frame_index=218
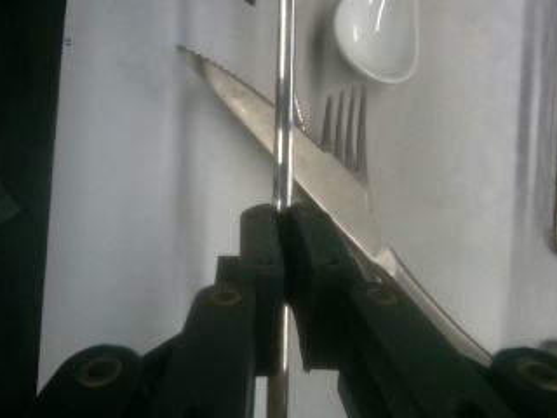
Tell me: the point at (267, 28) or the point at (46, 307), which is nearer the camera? point at (46, 307)
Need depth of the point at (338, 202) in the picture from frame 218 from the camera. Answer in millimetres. 162
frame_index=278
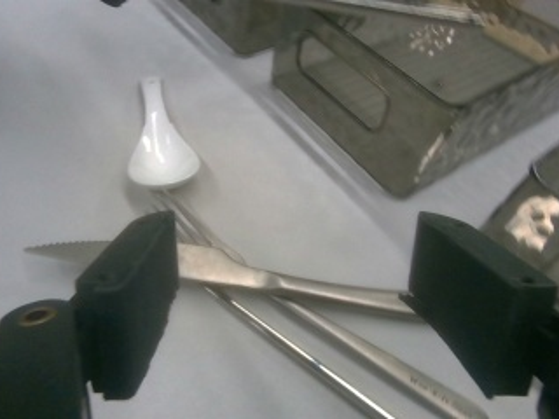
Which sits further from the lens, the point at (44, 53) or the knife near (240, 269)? point at (44, 53)
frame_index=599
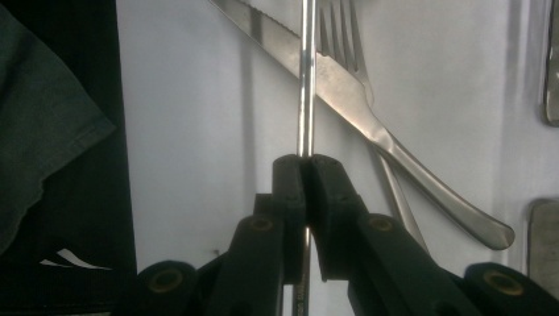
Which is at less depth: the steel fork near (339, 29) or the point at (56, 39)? steel fork near (339, 29)
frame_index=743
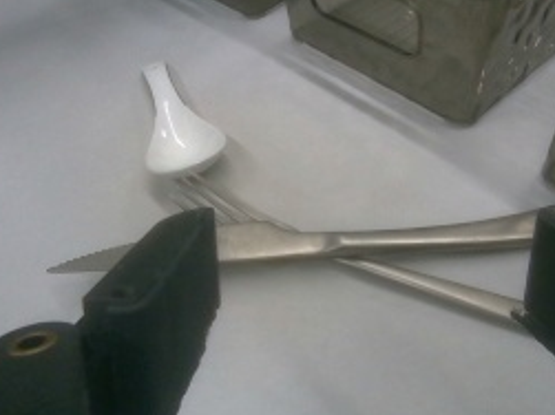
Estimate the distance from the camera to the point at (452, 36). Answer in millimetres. 219
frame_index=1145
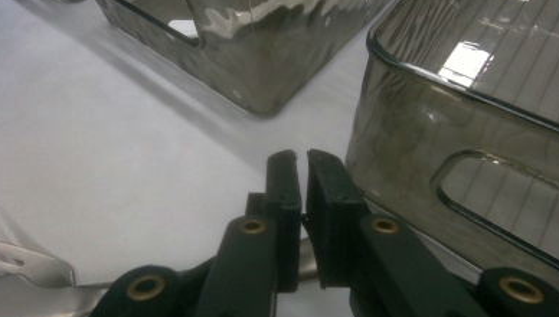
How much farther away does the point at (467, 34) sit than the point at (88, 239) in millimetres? 54
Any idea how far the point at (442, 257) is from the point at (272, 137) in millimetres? 91
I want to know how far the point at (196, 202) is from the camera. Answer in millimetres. 143
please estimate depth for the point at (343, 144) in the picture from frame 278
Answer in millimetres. 267
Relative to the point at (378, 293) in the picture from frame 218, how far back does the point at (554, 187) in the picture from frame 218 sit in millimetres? 144
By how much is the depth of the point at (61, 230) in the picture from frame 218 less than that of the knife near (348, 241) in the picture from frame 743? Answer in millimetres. 64
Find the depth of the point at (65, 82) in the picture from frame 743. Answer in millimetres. 341
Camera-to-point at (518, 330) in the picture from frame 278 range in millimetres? 72
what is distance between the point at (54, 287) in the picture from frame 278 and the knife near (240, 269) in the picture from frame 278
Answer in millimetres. 95
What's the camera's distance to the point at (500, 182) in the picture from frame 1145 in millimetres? 139
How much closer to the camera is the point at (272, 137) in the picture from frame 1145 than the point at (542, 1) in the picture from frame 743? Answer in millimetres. 67
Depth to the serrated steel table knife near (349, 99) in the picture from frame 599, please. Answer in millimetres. 151
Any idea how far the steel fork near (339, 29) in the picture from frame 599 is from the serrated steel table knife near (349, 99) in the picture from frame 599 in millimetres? 43
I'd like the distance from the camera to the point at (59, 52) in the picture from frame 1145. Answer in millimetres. 200
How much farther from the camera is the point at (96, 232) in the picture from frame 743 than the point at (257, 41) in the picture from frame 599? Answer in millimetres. 110
